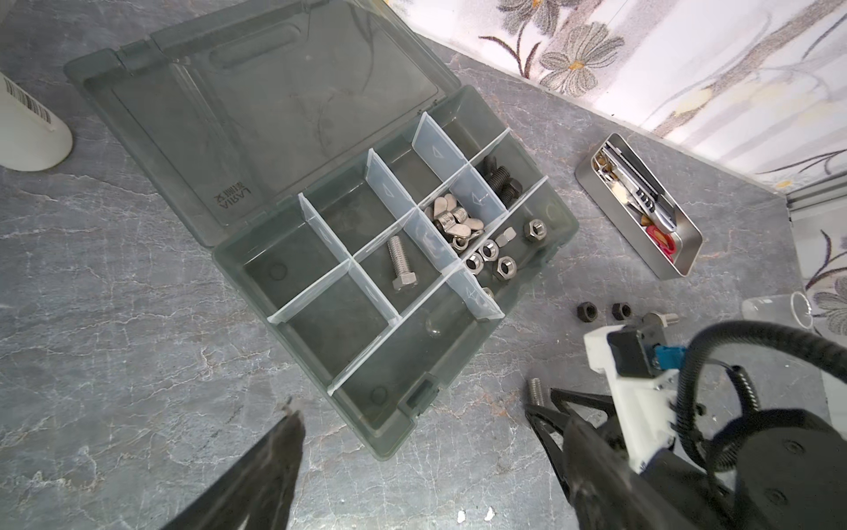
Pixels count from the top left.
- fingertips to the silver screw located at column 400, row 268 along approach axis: 19.7 cm
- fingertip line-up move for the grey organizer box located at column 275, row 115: left: 15.5 cm; up: 7.8 cm
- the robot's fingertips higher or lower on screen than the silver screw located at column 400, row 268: lower
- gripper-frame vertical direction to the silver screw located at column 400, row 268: down
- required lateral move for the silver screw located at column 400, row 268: left
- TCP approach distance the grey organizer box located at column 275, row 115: 26.9 cm
